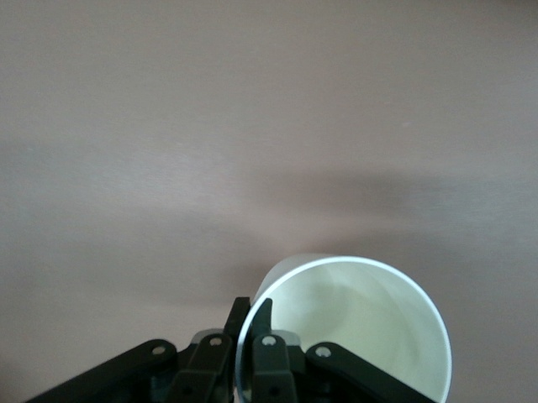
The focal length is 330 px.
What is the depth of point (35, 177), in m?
0.262
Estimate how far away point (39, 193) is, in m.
0.263
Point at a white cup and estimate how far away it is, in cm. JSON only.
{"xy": [350, 301], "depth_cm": 18.9}
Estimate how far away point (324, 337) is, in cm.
19.7
